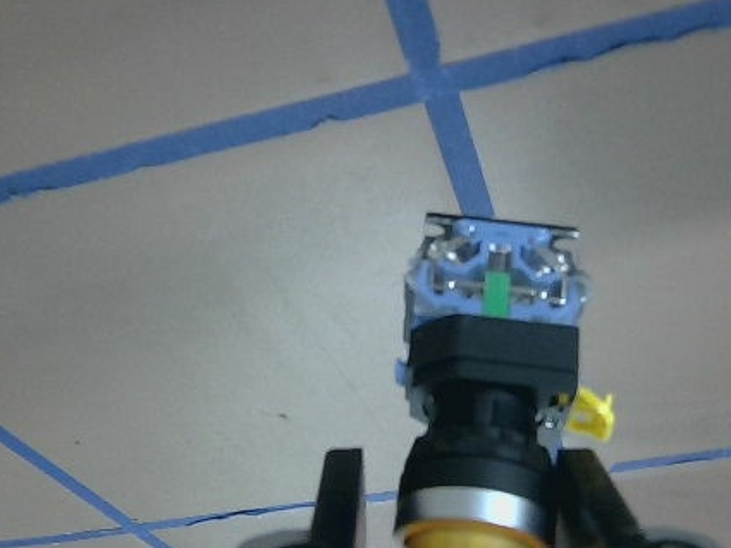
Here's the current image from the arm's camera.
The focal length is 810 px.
[request] is the point at (327, 509) more distant from the lens than the point at (408, 212)
(Y/N)
[reply] N
[request] Estimate the distance from the camera to the point at (119, 347). [centimeters] Roughly is fine. Say it as you would aloud.
[reply] thirty centimetres
[request] distance from camera to the point at (628, 71)? [centimeters] Roughly is fine. Say it as you would aloud.
[reply] eighteen centimetres
[request] depth from camera for the point at (193, 514)
[centimeters] Roughly is fine. Say it as you would aloud.
[reply] forty-two centimetres
[request] depth from camera for the point at (73, 9)
[centimeters] Roughly is fine. Say it as you would aloud.
[reply] nineteen centimetres
